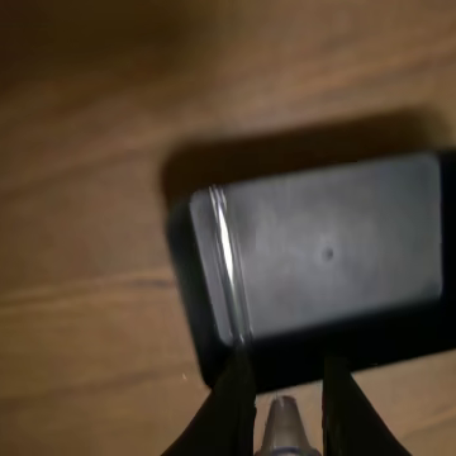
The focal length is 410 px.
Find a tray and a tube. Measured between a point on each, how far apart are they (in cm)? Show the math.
Tray: at (398, 255), depth: about 27.9 cm
Tube: at (227, 267), depth: about 26.1 cm
Difference across the image: about 11.4 cm
Depth difference = 27.9 - 26.1 = 1.8 cm
Straight-line distance = sqrt(difference across the image^2 + depth difference^2) = sqrt(11.4^2 + 1.8^2) = 11.5 cm
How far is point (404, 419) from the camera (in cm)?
33.0
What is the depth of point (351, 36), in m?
0.235
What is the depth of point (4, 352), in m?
0.257
